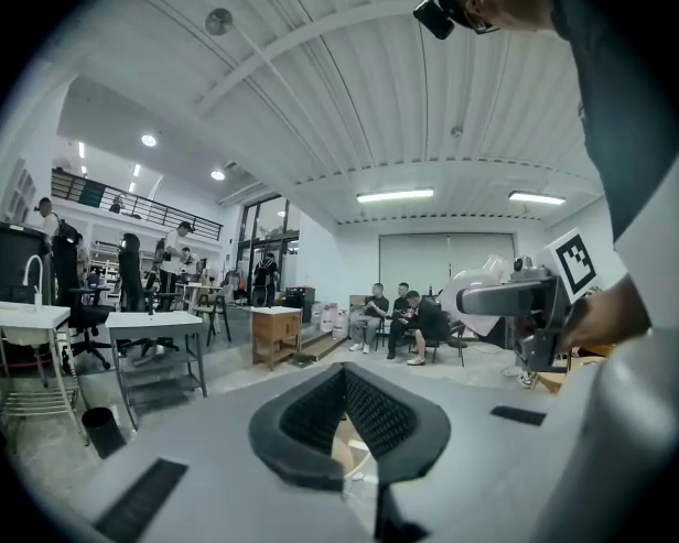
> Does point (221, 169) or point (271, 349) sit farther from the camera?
point (221, 169)
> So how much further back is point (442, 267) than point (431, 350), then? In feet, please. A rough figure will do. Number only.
3
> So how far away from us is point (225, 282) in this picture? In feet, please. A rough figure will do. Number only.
18
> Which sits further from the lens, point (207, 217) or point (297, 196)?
point (207, 217)
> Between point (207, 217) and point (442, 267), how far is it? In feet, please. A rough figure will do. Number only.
28
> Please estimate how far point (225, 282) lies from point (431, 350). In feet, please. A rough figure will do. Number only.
22
